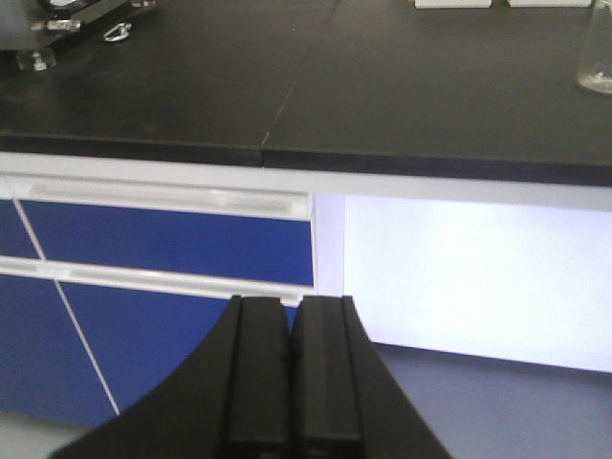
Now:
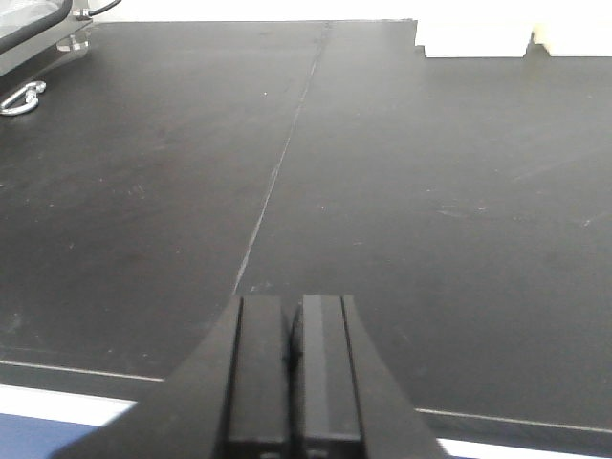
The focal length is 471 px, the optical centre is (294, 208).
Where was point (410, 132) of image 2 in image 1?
[395, 48]
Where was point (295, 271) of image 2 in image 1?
[312, 109]
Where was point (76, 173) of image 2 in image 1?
[166, 70]
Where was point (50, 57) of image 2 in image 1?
[127, 10]
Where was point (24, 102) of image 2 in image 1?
[119, 34]
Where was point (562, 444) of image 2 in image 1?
[451, 169]
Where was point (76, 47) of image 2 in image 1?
[145, 4]
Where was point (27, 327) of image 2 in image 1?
[157, 131]
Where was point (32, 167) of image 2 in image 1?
[135, 68]
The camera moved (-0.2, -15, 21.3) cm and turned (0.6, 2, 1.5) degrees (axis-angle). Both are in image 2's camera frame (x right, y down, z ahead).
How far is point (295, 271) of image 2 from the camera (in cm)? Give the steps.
Same point in image 1: (312, 109)
Lens distortion: small
Without the rotation = (312, 109) rotated by (-0.6, -2, -1.5) degrees = (293, 114)
Shift in y = 114 − 271 = -157 px
Pixels from centre = 114 − 208 = -94 px
Depth = (focal length × move down − pixels from centre × move ahead) ÷ shift = (471 × (-15) − (-94) × 21.3) ÷ (-157) = (-7065 − (-2002.2)) ÷ (-157) = -5062.8 ÷ (-157) = 32.2 cm
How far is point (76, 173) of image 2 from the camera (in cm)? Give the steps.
Same point in image 1: (166, 70)
Lens distortion: small
Without the rotation = (166, 70) rotated by (-0.6, -2, -1.5) degrees = (145, 78)
Shift in y = 78 − 173 = -95 px
Pixels from centre = 78 − 208 = -130 px
Depth = (focal length × move down − pixels from centre × move ahead) ÷ shift = (471 × (-15) − (-130) × 21.3) ÷ (-95) = (-7065 − (-2769)) ÷ (-95) = -4296 ÷ (-95) = 45.2 cm
